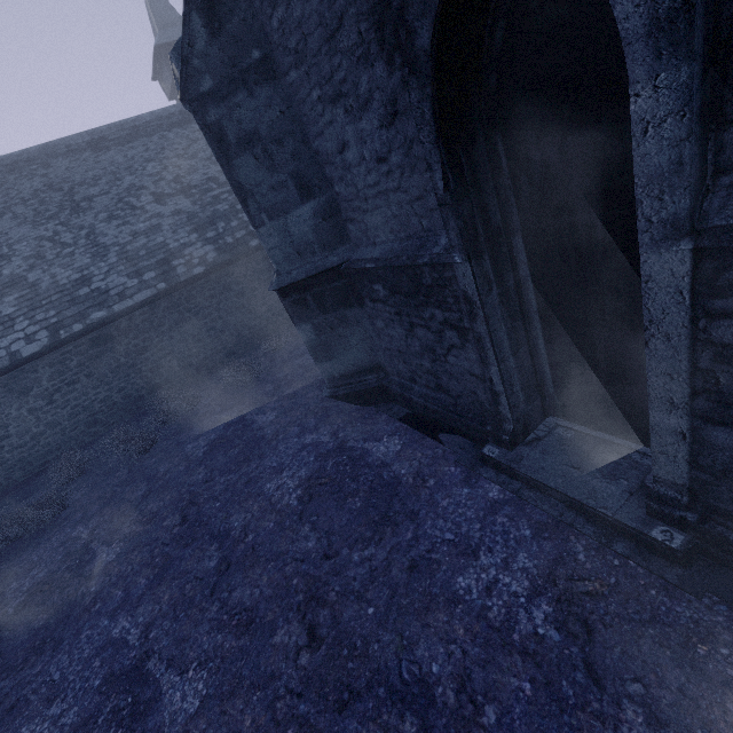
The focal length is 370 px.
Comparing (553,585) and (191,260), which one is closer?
(553,585)

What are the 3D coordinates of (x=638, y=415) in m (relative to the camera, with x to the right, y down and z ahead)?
(2.47, 0.44, 3.33)

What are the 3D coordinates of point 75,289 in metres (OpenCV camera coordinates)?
(-8.66, -2.30, 10.89)

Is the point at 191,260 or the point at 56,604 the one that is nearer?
the point at 56,604

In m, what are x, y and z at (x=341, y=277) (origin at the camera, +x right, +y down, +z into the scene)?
(-0.36, -1.29, 5.34)

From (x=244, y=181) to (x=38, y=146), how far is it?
49.3ft

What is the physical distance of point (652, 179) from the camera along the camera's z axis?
185 cm

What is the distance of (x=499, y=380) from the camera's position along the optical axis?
12.3 feet

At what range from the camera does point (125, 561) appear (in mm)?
5418

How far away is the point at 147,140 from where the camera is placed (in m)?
14.7

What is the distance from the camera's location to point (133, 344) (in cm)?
1109

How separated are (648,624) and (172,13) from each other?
36.6 meters

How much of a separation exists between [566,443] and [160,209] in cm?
1424

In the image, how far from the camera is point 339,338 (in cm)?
591

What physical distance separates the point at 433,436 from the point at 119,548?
5216mm

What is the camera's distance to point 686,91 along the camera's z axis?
164 cm

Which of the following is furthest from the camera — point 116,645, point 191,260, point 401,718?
point 191,260

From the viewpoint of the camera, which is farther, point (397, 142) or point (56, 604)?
point (56, 604)

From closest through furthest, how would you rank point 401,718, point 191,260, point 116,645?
point 401,718
point 116,645
point 191,260

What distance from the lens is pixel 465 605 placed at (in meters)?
3.10

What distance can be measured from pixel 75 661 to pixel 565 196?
692 cm

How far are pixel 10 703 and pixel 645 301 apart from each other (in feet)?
23.7

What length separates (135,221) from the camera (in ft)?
40.4
